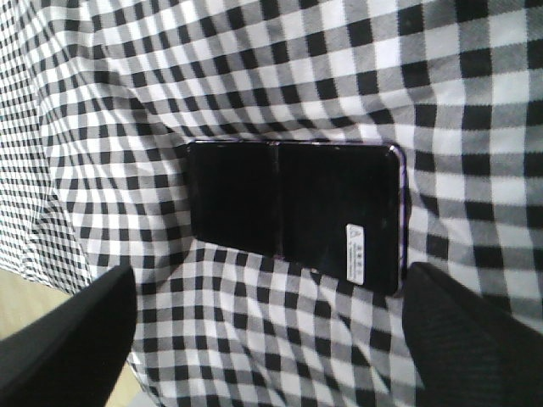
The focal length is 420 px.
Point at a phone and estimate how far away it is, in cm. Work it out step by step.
Position in the image: (298, 213)
Edges: (293, 262), (297, 141)
Size in pixels = √((297 - 293)² + (262 - 141)²) = 121 px
True size ≈ 7.4 cm
Distance = focal length × true size / size in pixels = 420 × 7.4 / 121 = 25.7 cm
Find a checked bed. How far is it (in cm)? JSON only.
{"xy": [255, 76], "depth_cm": 22.1}
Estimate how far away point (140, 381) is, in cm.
32.9
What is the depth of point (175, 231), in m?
0.308
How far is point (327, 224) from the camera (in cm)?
23.8
